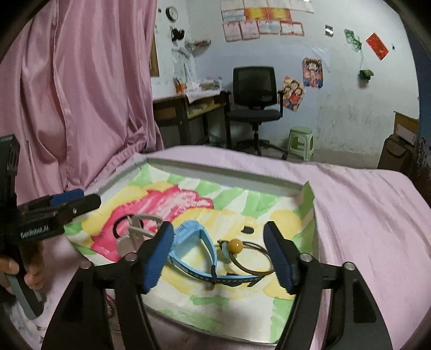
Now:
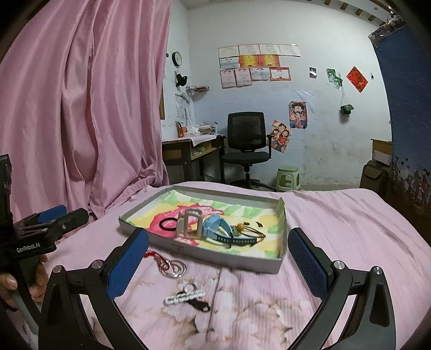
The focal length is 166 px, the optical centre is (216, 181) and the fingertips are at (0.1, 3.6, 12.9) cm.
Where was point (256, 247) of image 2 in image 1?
[259, 289]
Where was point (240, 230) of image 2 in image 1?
[233, 254]
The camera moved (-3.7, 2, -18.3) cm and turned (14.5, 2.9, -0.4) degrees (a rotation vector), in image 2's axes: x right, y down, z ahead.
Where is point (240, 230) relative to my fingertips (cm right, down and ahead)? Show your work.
Same point in image 1: (233, 254)
Lens distortion: small
Without the rotation = (233, 254) rotated by (-14.5, -2.9, 0.4) degrees = (226, 311)
Disparity in y = 311 - 230 = 81 px
Pixels from centre = 311 - 181 = 130 px
Depth = (focal length · move down - pixels from centre · move ahead) / disparity = (166 · 2 - 130 · (-18.3)) / 81 = (332 - (-2379)) / 81 = 2711 / 81 = 33.5 cm
Right of the camera ≈ 4.9 cm
Down from the camera ≈ 10.4 cm
Offset = (right, down, depth) - fingertips = (4.9, 10.4, 33.5) - (0.1, 3.6, 12.9) = (4.8, 6.8, 20.6) cm
Between the fingers? no
